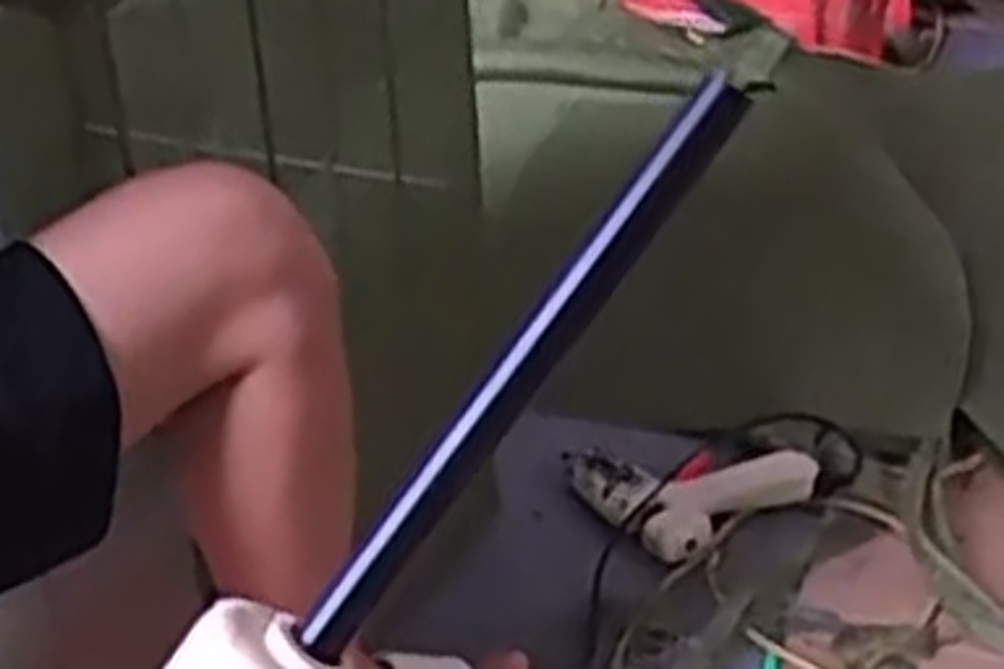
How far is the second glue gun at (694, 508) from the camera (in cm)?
136.3
